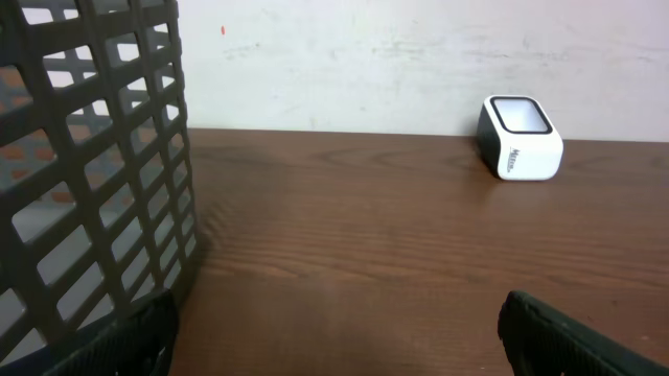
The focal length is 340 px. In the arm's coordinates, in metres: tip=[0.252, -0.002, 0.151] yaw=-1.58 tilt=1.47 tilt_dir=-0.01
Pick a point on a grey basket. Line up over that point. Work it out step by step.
Grey basket: pixel (98, 226)
Where the gripper would land: below the image
Offset right in the image: about -0.114 m
Offset up in the image: about 0.065 m
Image right, in the arm's axes = (cos(yaw), sin(yaw)) = (cos(-1.58), sin(-1.58)) = (-0.009, -1.000)
Image up, in the arm's axes = (-sin(yaw), cos(yaw)) = (1.000, -0.009)
Move = offset right * image right + offset up * image up = -0.114 * (-0.009, -1.000) + 0.065 * (1.000, -0.009) = (0.066, 0.113) m
Target = tip + move = (0.252, -0.002) + (0.066, 0.113) = (0.318, 0.111) m
Distance to move = sqrt(0.066^2 + 0.113^2) = 0.131 m
Already lined up (within 0.02 m)? 0.131 >= 0.02, so no
